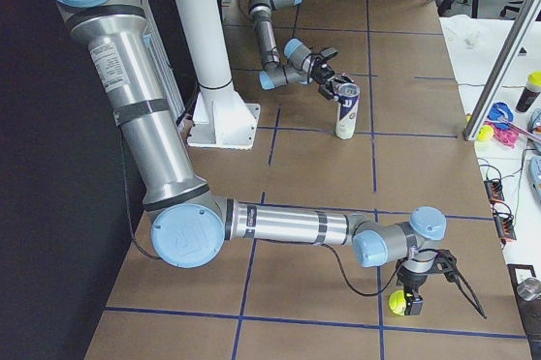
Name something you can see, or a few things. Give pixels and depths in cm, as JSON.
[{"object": "cup with yellow lid", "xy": [536, 80], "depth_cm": 156.2}, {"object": "aluminium frame post", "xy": [529, 7], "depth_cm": 102.3}, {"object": "spare tennis ball on desk", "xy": [485, 133], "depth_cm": 154.5}, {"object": "orange black circuit board", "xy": [493, 187], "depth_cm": 138.1}, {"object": "small metal cup", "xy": [530, 288], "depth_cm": 108.3}]
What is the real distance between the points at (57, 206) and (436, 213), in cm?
93.3
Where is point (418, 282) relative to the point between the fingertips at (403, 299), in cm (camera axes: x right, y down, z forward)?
0.3, -7.0, -12.1
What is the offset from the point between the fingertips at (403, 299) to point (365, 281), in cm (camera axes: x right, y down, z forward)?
-8.7, -3.2, 10.6
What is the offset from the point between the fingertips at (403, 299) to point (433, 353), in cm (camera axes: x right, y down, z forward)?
7.6, 14.2, -1.7
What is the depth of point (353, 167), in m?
1.35
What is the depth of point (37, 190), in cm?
84.5
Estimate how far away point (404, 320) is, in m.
1.02
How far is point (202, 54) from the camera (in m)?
1.17
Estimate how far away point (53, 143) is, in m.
0.88
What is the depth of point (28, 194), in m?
0.82
